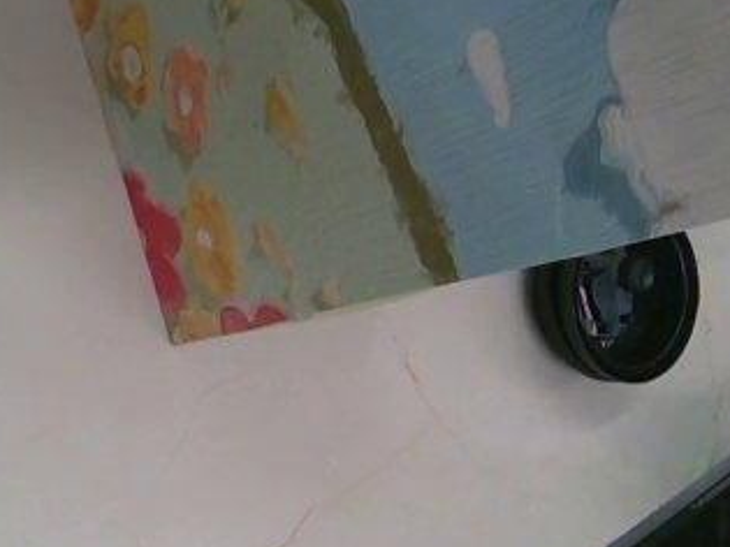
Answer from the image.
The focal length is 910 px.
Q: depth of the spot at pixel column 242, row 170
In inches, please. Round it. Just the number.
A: 10
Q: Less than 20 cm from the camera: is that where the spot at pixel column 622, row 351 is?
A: nope
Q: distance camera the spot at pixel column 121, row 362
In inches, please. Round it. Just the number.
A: 12
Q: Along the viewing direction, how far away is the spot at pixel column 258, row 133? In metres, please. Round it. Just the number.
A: 0.25
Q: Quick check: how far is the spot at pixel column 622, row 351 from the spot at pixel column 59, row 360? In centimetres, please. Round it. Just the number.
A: 29
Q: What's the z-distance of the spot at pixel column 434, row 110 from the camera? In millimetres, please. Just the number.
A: 198
